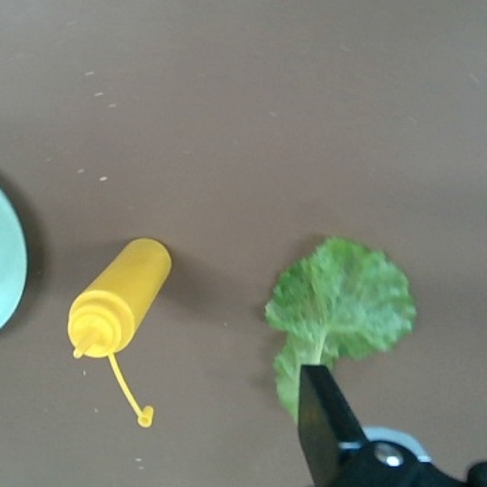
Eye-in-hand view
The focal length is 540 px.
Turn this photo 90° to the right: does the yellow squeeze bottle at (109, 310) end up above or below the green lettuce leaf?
above
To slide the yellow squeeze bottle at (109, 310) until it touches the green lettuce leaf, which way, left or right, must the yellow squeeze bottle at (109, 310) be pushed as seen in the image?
right
